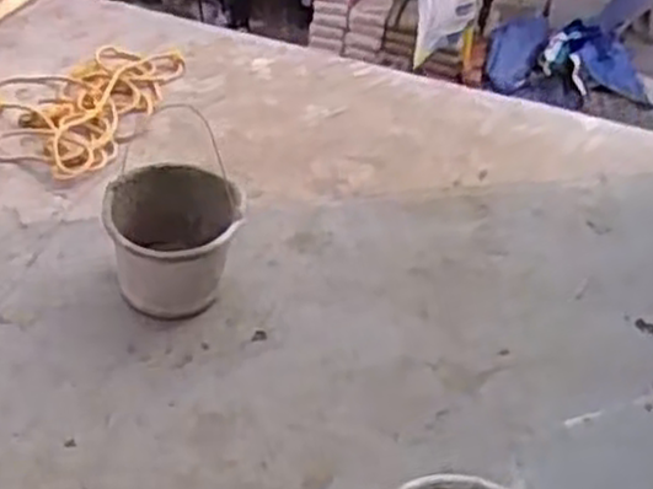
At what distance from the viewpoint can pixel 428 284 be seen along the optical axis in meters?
1.926

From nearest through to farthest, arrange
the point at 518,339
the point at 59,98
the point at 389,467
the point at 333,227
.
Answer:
the point at 389,467, the point at 518,339, the point at 333,227, the point at 59,98

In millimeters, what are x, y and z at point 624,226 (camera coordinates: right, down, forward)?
(627, -39, 2142)

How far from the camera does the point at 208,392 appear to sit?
1634 millimetres

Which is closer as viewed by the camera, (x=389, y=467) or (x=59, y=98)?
(x=389, y=467)

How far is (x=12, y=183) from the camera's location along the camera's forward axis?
6.739 ft

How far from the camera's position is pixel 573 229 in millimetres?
2128

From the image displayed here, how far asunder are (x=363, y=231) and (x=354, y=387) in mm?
466

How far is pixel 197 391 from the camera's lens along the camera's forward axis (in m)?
1.635

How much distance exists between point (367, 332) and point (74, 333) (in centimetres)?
55.1

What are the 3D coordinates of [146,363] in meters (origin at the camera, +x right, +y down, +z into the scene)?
(-0.324, 0.215, 1.661)

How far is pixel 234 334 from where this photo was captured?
1735 mm

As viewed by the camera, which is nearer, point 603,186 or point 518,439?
point 518,439

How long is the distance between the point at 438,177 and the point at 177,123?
0.630m

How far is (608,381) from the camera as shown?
5.795 feet

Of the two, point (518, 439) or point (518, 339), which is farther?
point (518, 339)

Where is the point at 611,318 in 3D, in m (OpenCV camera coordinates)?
(0.536, 0.142, 1.908)

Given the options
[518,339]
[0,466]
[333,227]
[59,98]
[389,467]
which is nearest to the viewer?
[0,466]

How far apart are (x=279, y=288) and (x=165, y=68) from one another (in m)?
0.939

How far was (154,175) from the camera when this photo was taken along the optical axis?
1763 millimetres

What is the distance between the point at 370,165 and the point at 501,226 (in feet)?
1.116

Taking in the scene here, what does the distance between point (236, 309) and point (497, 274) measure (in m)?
0.563

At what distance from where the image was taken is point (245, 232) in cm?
194.6
